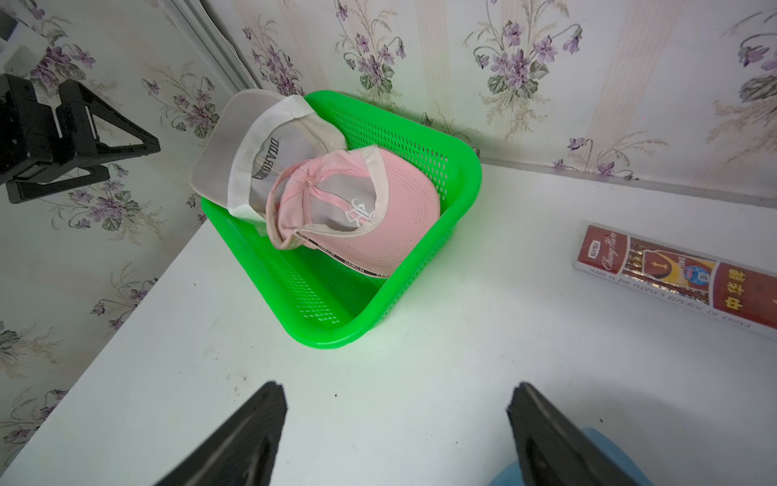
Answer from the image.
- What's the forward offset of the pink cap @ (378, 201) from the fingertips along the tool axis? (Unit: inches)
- About 12.7 inches.
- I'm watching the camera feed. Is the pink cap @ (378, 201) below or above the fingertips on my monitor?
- Above.
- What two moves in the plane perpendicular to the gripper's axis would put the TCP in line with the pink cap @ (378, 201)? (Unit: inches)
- Left by 0.9 inches and down by 1.7 inches.
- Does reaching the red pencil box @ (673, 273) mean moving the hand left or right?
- Right.
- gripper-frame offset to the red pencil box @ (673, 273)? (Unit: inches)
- Right by 10.8 inches, down by 2.2 inches and forward by 6.5 inches.
